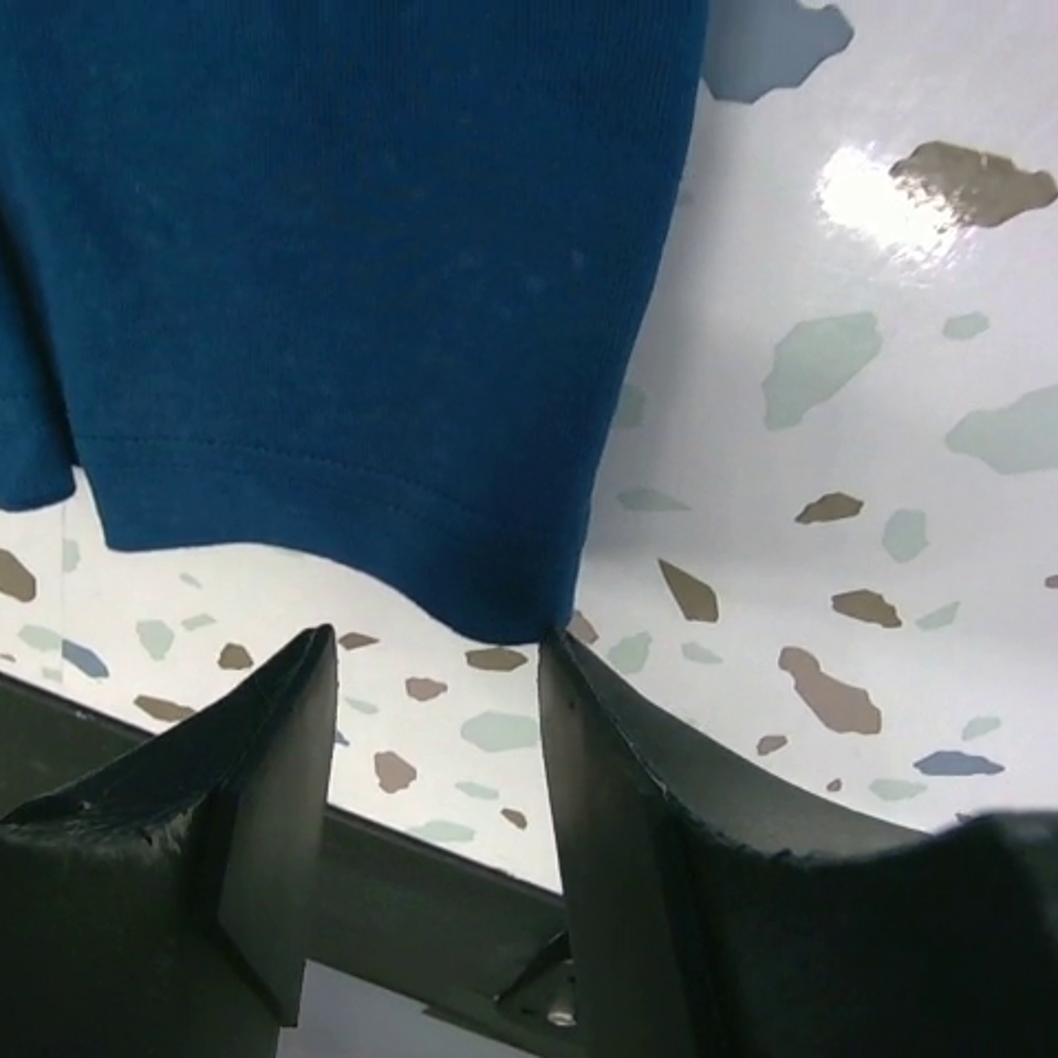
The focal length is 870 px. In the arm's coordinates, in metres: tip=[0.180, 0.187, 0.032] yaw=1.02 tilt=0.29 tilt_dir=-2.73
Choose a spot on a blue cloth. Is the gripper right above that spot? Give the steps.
Blue cloth: at (300, 265)
Going straight down, the gripper lands at: (454, 588)
Offset right in the picture ≈ -0.025 m
Offset up in the picture ≈ 0.058 m
Picture right, in the arm's axes = (cos(yaw), sin(yaw)) = (cos(1.02), sin(1.02)) = (0.523, 0.852)
Picture up, in the arm's axes = (-sin(yaw), cos(yaw)) = (-0.852, 0.523)
Move = offset right · picture right + offset up · picture up = -0.025 · (0.523, 0.852) + 0.058 · (-0.852, 0.523) = (-0.062, 0.009) m
New position = tip + move = (0.180, 0.187) + (-0.062, 0.009) = (0.118, 0.196) m
Length of the move = √((-0.062)² + 0.009²) = 0.063 m
Lined up (within 0.02 m)? 0.063 ≥ 0.02, so no
